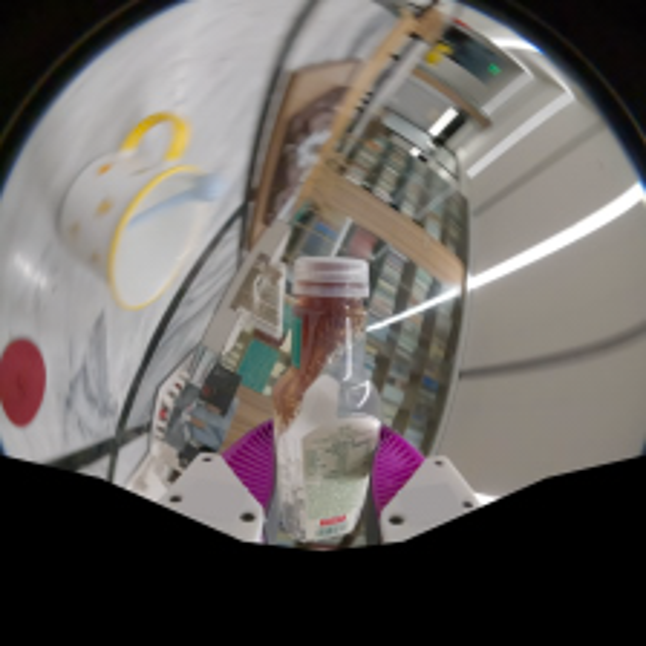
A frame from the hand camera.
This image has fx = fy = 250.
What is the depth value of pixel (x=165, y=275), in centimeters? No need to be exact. 17 cm
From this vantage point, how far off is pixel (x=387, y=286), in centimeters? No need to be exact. 291 cm
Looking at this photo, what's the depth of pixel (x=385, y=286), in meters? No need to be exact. 2.90 m
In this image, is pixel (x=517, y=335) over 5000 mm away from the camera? no
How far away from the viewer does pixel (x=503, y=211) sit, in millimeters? 3063 mm
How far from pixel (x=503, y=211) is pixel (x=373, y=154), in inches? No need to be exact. 95 in
